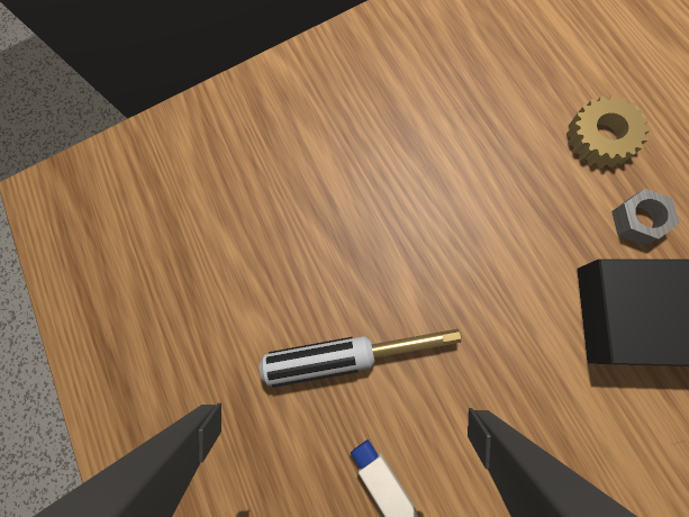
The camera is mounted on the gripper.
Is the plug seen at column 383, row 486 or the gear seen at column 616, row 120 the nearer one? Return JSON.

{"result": "plug"}

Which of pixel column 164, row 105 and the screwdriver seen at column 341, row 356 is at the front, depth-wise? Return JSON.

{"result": "screwdriver seen at column 341, row 356"}

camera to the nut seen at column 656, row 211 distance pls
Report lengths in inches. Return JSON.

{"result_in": 9.4}

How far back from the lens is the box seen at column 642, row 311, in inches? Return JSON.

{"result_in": 8.2}

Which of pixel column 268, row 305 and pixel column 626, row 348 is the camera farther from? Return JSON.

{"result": "pixel column 268, row 305"}

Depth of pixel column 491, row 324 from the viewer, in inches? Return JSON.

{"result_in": 9.4}

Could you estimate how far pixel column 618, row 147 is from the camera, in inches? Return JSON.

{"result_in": 9.5}

